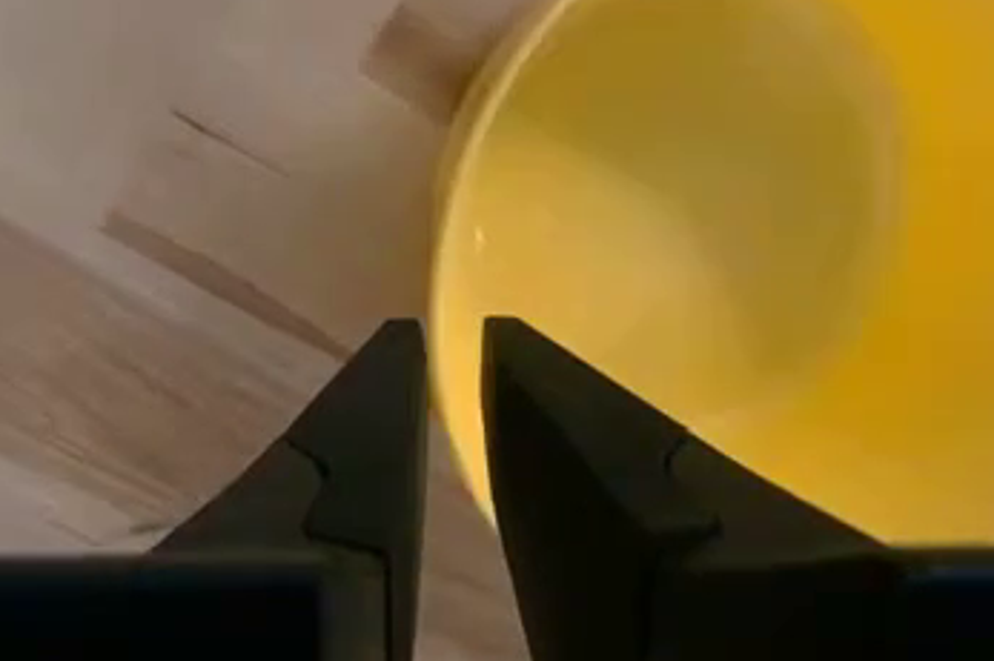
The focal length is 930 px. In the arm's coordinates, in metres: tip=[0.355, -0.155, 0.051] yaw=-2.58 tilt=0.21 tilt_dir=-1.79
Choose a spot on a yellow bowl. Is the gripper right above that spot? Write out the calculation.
Yellow bowl: pixel (812, 173)
Going straight down, the gripper lands at: (380, 226)
Offset right in the image ≈ 0.078 m
Offset up in the image ≈ 0.010 m
Image right, in the arm's axes = (cos(yaw), sin(yaw)) = (cos(-2.58), sin(-2.58)) = (-0.846, -0.533)
Image up, in the arm's axes = (-sin(yaw), cos(yaw)) = (0.533, -0.846)
Move = offset right × image right + offset up × image up = 0.078 × (-0.846, -0.533) + 0.010 × (0.533, -0.846) = (-0.061, -0.050) m
Target = tip + move = (0.355, -0.155) + (-0.061, -0.050) = (0.294, -0.205) m
Distance to move = √((-0.061)² + (-0.050)²) = 0.079 m
Lined up (within 0.02 m)? 0.079 ≥ 0.02, so no
